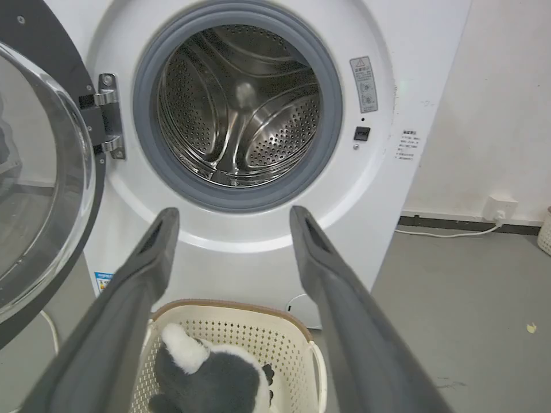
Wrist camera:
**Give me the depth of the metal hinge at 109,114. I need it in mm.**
427

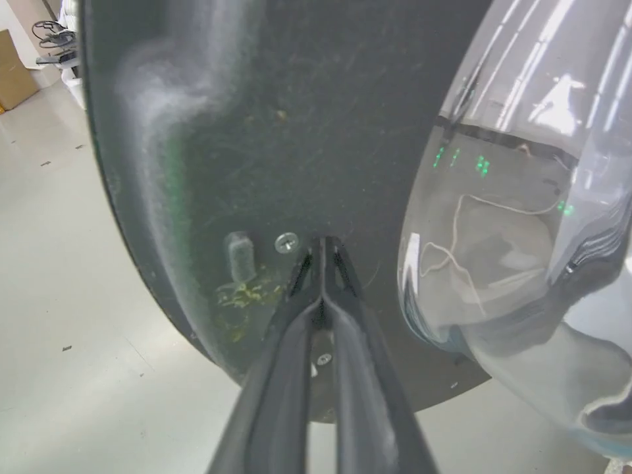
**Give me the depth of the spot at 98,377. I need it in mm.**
713

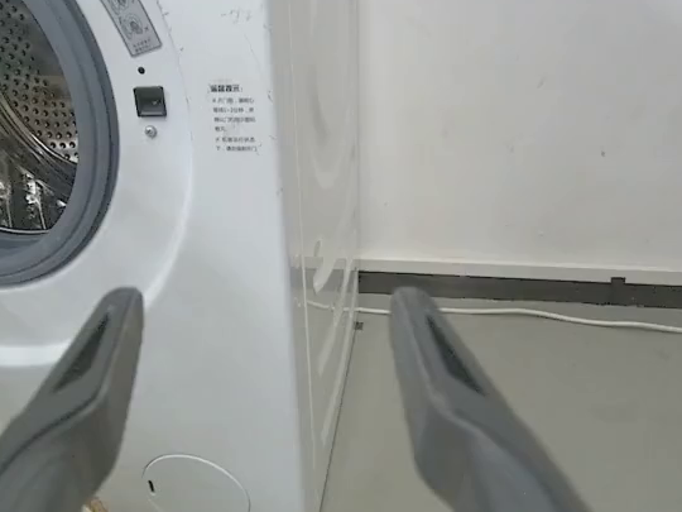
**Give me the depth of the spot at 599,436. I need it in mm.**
807

